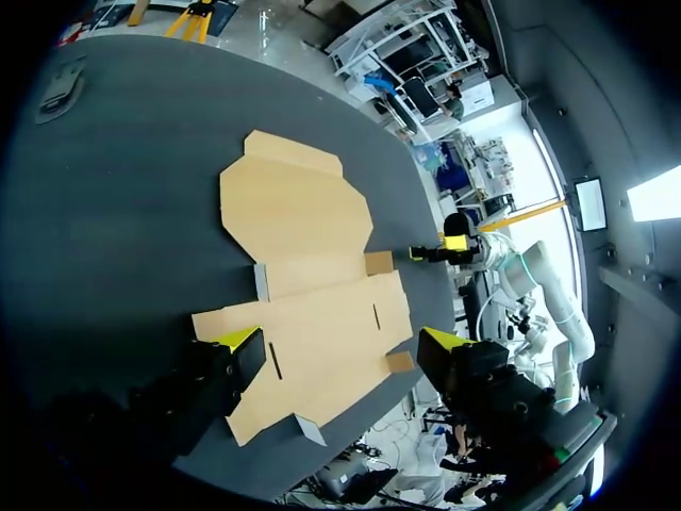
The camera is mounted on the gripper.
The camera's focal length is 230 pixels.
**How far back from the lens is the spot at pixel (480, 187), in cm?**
about 360.0 centimetres

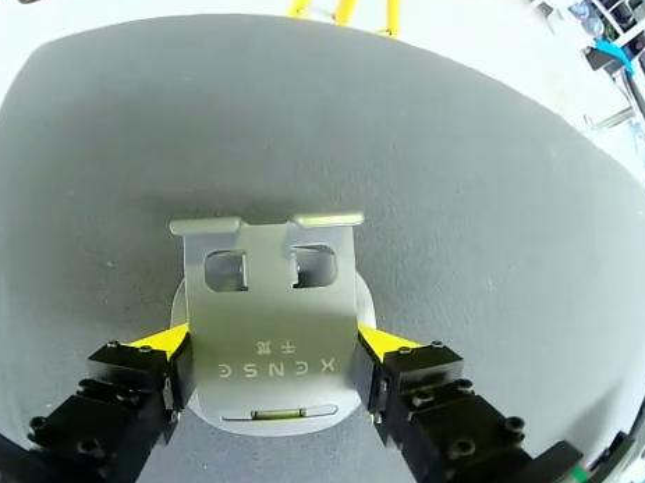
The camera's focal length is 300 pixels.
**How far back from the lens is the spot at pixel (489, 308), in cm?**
about 15.2 centimetres

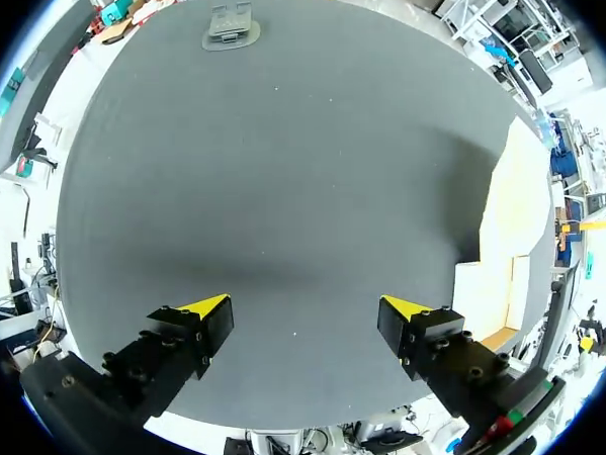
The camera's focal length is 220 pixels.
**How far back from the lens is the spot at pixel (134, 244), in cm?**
about 16.9 centimetres

